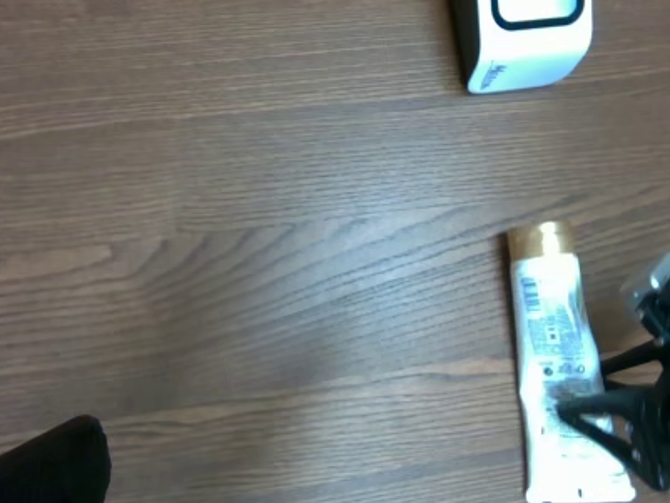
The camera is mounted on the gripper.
distance from camera to the surface at column 600, row 316	42 cm.
real distance the surface at column 635, row 301 to the surface at column 241, row 14	35 cm.
true distance the surface at column 154, row 27 to the surface at column 121, row 465	32 cm.
spatial distance the surface at column 600, row 316 to the surface at column 490, row 91	20 cm.
depth difference (the surface at column 121, row 465 farther than the surface at column 635, row 301)	9 cm.
farther of the surface at column 241, row 14 and the surface at column 67, row 443	The surface at column 241, row 14.
